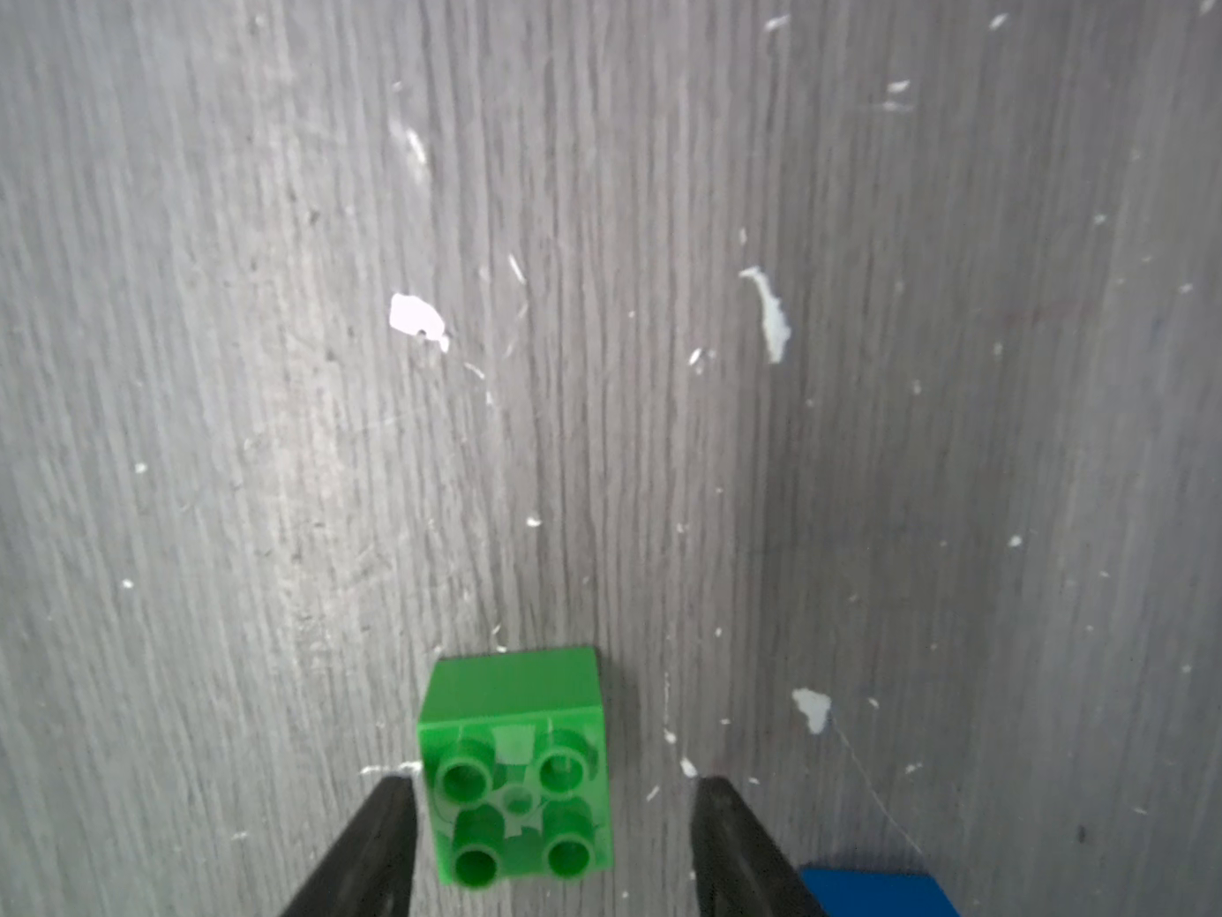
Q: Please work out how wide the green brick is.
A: about 3.0 cm
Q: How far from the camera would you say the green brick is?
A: about 9.8 cm
